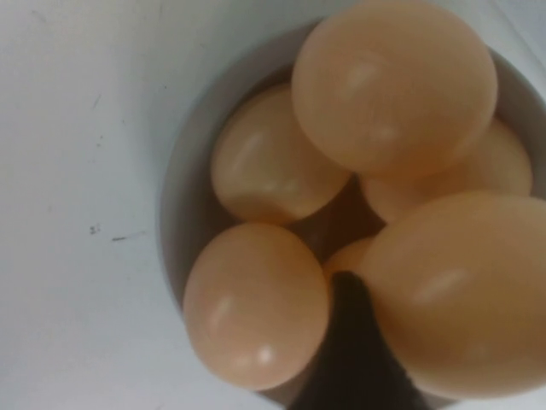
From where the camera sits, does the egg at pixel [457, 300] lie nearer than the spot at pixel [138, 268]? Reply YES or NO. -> YES
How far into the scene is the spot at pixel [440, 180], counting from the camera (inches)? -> 5.5 inches
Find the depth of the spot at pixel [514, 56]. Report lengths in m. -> 0.175 meters
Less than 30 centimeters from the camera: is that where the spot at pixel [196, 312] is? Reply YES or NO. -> YES
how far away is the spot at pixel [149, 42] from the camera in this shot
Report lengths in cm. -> 20.6 centimeters
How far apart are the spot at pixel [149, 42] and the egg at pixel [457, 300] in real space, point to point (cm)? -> 15.8 centimeters
